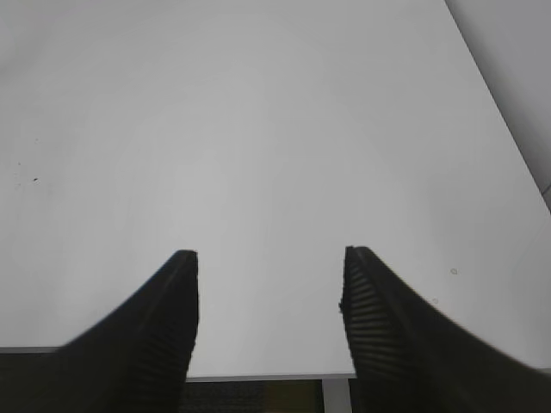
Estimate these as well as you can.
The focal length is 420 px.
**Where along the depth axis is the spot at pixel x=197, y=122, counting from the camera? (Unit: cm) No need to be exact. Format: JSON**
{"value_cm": 46}

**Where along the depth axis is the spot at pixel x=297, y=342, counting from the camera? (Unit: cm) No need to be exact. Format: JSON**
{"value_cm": 33}

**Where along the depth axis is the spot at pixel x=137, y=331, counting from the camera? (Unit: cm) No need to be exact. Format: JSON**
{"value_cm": 8}

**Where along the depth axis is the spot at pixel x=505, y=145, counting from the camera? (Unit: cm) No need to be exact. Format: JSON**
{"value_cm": 47}

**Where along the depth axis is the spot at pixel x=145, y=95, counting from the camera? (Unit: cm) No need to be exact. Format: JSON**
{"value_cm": 47}

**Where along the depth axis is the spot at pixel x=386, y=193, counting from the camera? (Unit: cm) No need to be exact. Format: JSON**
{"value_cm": 42}

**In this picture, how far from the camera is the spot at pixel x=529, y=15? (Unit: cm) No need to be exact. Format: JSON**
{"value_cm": 50}

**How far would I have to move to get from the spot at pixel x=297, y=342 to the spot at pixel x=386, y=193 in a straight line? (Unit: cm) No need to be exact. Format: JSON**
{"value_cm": 17}

